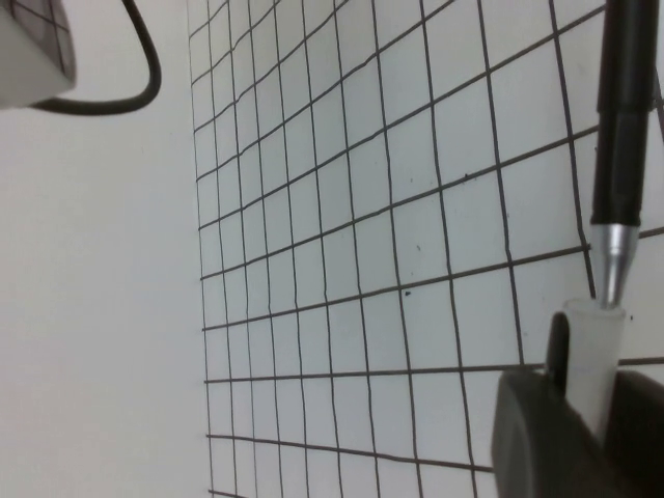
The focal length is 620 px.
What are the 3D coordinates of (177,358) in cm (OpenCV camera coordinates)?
(-13.4, 9.0, 56.3)

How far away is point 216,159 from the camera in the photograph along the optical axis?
586 millimetres

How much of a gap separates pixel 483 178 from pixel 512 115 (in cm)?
3.3

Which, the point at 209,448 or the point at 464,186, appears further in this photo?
the point at 209,448

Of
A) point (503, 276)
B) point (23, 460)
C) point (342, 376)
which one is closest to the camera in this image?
point (503, 276)

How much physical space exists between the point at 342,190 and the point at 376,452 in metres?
0.167

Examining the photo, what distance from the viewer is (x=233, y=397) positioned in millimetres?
535

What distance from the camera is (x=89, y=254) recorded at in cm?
53.2

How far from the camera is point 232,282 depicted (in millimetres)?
548

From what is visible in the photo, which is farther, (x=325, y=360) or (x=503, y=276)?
(x=325, y=360)

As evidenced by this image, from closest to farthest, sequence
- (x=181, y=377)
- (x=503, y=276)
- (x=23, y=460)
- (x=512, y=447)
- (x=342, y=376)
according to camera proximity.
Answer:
1. (x=512, y=447)
2. (x=503, y=276)
3. (x=342, y=376)
4. (x=23, y=460)
5. (x=181, y=377)

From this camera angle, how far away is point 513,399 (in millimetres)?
100

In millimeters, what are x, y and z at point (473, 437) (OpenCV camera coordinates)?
(72, 89, 312)

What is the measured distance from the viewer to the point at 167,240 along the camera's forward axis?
57.9 cm

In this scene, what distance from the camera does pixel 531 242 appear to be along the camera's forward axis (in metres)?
0.289

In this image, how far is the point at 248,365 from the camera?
20.25 inches

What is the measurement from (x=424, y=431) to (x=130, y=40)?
1.511ft

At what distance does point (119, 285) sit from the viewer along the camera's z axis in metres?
0.543

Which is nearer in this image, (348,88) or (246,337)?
(348,88)

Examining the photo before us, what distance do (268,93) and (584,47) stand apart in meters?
0.289

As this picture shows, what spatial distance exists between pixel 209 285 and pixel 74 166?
15.6 cm

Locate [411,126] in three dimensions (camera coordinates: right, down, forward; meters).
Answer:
(0.048, -0.076, 0.361)

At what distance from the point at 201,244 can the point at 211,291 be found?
51 mm
